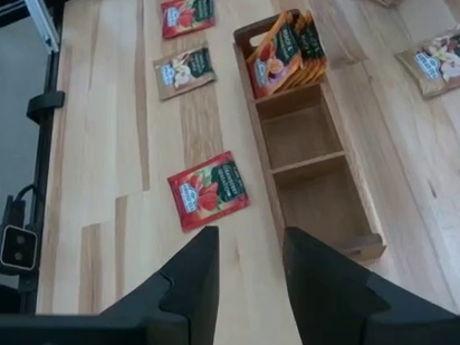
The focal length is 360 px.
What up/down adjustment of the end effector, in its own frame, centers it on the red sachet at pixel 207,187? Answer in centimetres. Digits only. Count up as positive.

-8.8

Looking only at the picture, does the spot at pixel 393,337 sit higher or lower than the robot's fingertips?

lower

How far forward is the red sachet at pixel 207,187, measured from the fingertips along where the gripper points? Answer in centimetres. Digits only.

25.6

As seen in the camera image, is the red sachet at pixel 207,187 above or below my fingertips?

above

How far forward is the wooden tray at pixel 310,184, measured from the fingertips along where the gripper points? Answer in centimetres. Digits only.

22.0

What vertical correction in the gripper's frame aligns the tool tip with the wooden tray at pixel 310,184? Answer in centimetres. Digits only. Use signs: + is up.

-7.1

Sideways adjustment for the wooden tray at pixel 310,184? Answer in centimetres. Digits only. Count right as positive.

7.8

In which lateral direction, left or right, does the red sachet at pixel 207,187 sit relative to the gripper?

left

